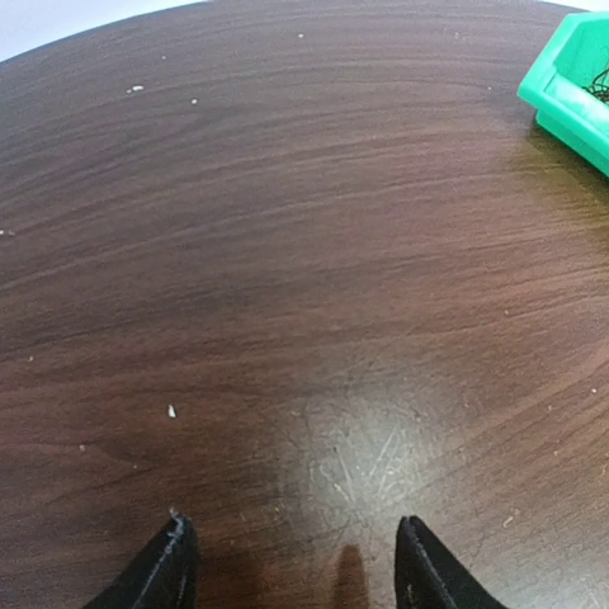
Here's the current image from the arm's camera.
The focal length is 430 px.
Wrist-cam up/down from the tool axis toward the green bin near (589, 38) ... Up.
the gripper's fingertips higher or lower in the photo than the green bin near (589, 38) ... Lower.
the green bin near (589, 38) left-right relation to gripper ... Right.
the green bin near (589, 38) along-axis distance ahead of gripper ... 19.5 centimetres.
